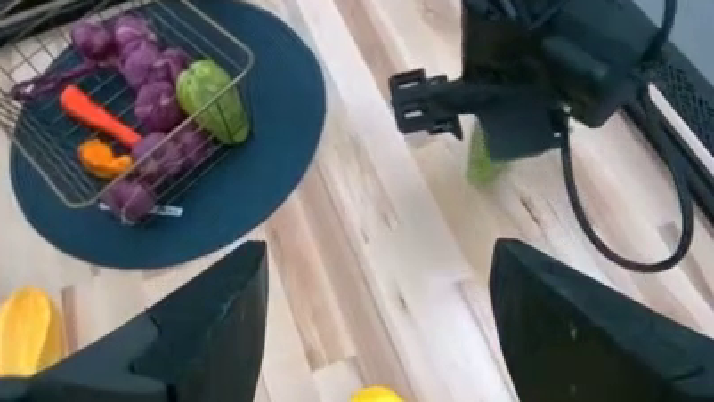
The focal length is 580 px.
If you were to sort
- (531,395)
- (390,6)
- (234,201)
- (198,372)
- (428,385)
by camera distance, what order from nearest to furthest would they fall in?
(198,372), (531,395), (428,385), (234,201), (390,6)

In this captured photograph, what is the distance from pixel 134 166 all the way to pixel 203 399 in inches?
18.76

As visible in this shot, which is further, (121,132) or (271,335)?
(121,132)

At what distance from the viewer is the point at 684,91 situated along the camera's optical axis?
0.94 metres

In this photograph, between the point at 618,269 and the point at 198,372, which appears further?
the point at 618,269

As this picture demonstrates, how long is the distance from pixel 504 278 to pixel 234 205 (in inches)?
21.08

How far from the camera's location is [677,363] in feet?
0.21

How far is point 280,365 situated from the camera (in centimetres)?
54.4

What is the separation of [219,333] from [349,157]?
559 mm

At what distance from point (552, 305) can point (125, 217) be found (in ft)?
1.87

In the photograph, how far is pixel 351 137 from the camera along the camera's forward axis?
0.64 m

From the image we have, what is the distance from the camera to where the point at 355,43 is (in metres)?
0.69

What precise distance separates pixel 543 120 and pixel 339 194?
24.2 centimetres

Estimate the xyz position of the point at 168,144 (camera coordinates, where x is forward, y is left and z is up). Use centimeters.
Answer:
(56.5, 19.0, 5.6)

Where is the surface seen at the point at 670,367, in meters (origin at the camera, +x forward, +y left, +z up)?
(0.064, -0.033, -0.018)

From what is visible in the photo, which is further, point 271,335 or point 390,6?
point 390,6

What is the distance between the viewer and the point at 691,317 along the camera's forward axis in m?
0.53

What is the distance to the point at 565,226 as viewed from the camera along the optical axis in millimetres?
576

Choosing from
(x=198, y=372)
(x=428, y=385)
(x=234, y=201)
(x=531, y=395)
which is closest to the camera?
(x=198, y=372)

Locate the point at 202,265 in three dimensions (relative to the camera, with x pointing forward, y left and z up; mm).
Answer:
(590, 160, -66)

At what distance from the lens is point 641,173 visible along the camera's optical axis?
23.32 inches

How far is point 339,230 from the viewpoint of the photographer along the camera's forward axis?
59.5cm

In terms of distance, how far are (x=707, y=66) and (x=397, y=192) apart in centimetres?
145.0
